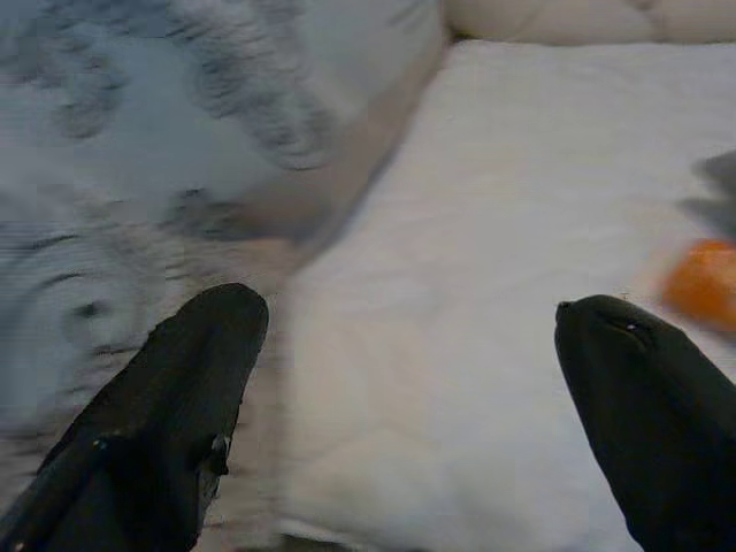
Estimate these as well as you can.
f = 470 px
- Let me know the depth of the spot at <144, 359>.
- About 7.1 cm.
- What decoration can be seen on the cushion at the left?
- It has raised, curling swirls that look like ruffles.
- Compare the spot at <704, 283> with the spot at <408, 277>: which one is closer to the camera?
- The spot at <704, 283>.
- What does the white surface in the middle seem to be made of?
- Soft fabric
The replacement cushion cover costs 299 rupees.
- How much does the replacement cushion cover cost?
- 299 rupees
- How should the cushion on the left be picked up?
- Pinch a soft edge gently
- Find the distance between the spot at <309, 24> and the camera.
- About 40.9 cm.
